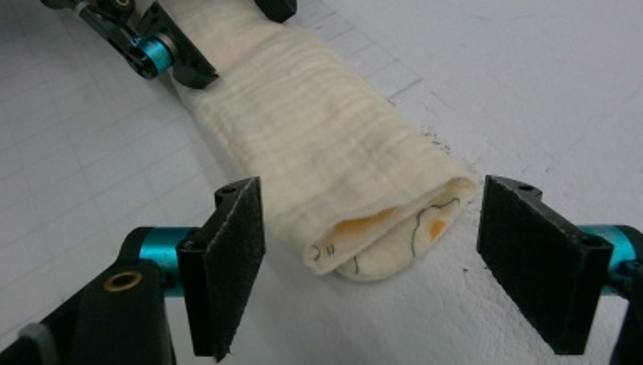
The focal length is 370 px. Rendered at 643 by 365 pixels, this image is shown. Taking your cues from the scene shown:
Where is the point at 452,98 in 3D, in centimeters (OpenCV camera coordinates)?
(6.7, -4.3, 18.5)

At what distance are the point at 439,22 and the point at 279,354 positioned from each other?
0.655ft

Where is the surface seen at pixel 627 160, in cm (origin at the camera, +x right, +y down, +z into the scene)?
(13.6, -1.0, 15.6)

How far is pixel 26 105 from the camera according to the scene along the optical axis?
0.209 meters

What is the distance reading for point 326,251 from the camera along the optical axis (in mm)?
122

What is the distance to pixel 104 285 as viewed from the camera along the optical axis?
6.2 cm

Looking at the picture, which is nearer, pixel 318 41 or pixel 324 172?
pixel 324 172

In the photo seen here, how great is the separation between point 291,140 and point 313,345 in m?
0.081

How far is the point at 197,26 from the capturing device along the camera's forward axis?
20.3 cm

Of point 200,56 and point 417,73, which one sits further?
point 417,73

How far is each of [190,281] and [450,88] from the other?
0.546 ft

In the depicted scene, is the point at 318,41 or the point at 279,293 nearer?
the point at 279,293

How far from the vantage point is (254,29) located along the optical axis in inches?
7.85

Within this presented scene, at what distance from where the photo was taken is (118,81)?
21.3cm

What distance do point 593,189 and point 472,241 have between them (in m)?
0.060

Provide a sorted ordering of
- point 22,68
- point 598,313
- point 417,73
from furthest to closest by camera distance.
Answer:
point 22,68, point 417,73, point 598,313

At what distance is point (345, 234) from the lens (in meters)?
0.125

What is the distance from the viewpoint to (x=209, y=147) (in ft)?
0.591

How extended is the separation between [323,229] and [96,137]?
0.145 metres

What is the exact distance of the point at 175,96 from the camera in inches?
7.95

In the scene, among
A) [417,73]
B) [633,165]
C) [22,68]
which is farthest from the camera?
[22,68]

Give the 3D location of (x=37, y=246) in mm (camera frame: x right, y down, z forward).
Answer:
(-121, 27, 159)
